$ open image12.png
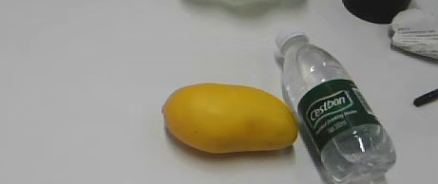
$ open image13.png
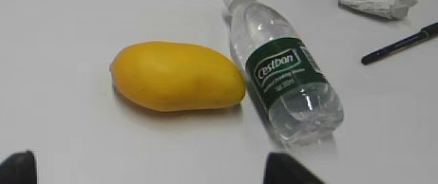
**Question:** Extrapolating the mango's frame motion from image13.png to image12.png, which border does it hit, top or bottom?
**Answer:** bottom

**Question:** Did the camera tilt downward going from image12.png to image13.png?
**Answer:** yes

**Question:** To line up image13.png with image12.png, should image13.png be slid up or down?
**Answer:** down

